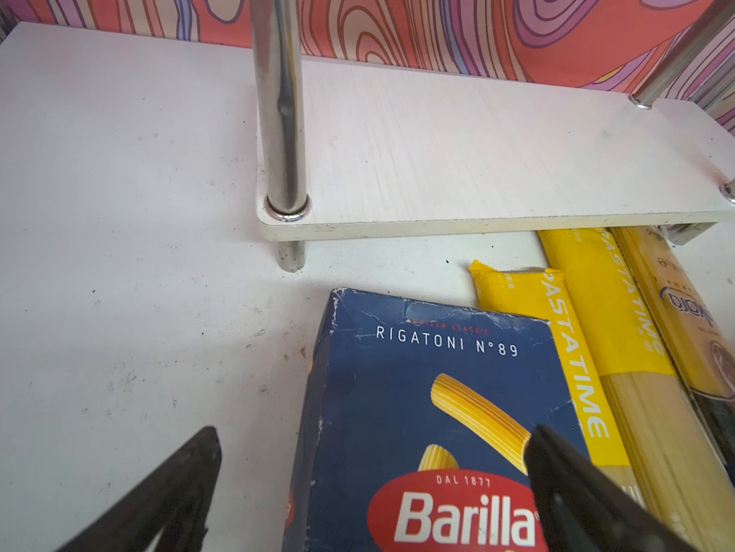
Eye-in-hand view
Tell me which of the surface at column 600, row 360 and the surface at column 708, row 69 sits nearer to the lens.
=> The surface at column 600, row 360
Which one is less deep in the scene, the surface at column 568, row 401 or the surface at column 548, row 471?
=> The surface at column 548, row 471
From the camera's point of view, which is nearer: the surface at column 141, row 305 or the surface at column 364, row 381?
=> The surface at column 364, row 381
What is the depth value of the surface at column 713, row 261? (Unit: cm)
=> 36.3cm
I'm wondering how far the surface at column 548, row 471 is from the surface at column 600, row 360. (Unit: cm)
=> 21.9cm
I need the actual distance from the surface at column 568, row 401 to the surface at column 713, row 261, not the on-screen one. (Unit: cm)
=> 36.7cm
